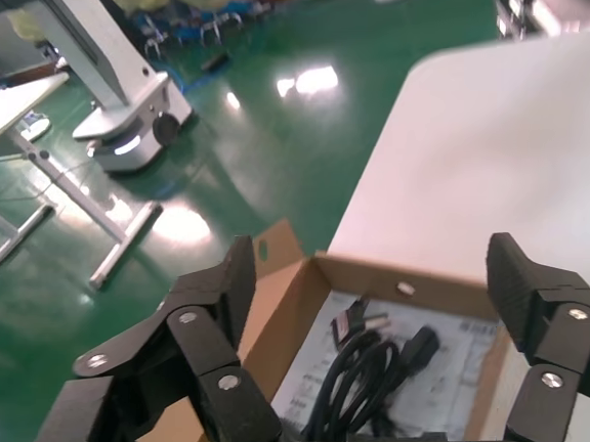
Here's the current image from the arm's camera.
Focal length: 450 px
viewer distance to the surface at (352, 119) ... 2203 mm
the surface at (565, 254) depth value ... 353 mm
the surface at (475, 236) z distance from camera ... 404 mm
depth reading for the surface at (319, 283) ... 417 mm
